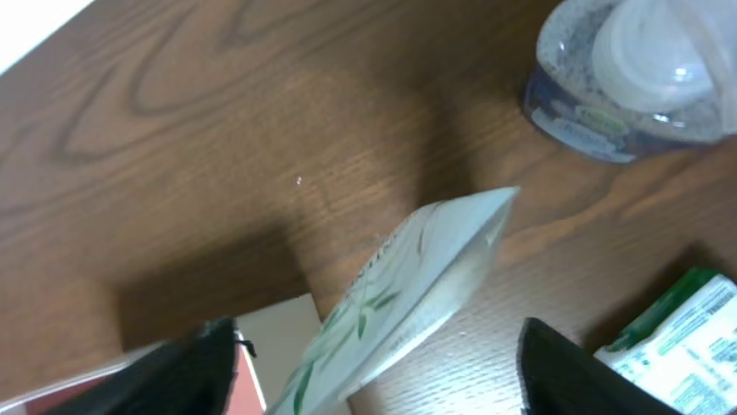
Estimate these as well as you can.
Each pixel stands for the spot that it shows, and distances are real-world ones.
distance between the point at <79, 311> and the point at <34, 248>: 3.0 inches.
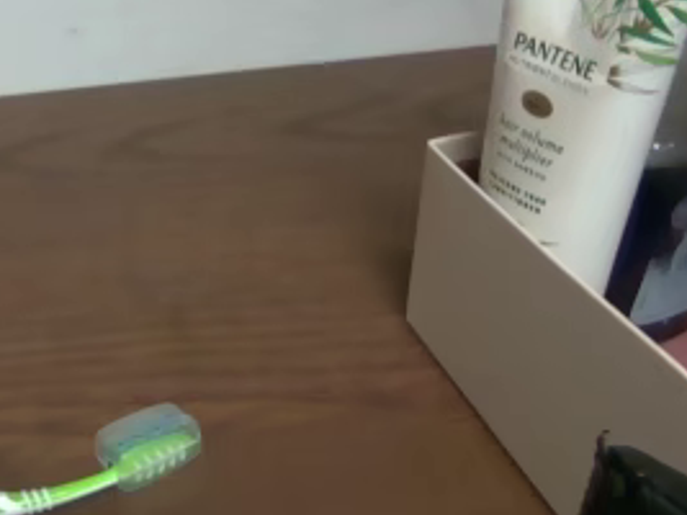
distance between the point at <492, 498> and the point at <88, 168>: 12.0 inches.
